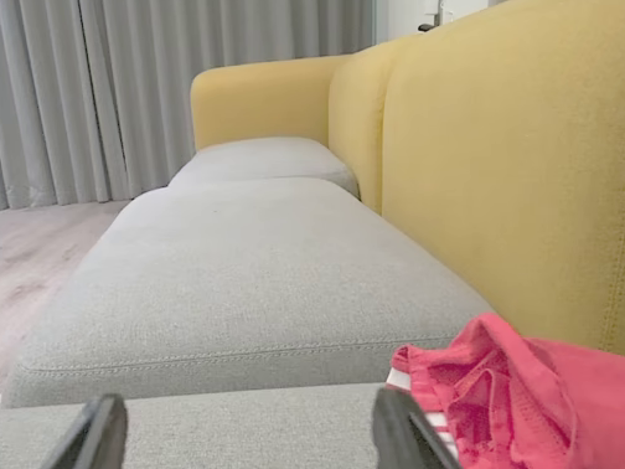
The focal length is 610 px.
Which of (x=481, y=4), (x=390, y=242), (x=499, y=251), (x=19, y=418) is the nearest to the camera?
(x=19, y=418)

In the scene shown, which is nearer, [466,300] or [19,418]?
[19,418]

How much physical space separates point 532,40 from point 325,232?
35.4 cm

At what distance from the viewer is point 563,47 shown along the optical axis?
0.68m

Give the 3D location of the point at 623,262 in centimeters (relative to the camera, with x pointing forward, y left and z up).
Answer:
(57.3, -27.1, -2.7)

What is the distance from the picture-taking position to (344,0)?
3633mm

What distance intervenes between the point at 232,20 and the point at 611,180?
3.29 meters

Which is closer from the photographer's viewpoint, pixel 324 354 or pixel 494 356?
pixel 494 356

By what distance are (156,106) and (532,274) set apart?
3.27m

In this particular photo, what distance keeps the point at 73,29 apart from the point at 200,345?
3.40 metres

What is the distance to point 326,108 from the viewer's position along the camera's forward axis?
9.263 feet

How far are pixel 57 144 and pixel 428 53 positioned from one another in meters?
2.94

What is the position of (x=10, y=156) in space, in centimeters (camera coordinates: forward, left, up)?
(363.0, 180.2, 47.2)

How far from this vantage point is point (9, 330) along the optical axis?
1619 millimetres

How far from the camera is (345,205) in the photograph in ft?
3.91

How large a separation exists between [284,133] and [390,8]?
81.6 cm

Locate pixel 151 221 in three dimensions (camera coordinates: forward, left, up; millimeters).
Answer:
(1109, 291, 25)

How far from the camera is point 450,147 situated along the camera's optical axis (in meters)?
1.03

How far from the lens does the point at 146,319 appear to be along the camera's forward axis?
0.64 m

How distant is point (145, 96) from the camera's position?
3633 mm

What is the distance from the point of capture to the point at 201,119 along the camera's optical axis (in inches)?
115.47

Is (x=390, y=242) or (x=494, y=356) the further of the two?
(x=390, y=242)

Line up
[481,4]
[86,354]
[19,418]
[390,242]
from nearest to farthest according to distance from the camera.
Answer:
[19,418] → [86,354] → [390,242] → [481,4]
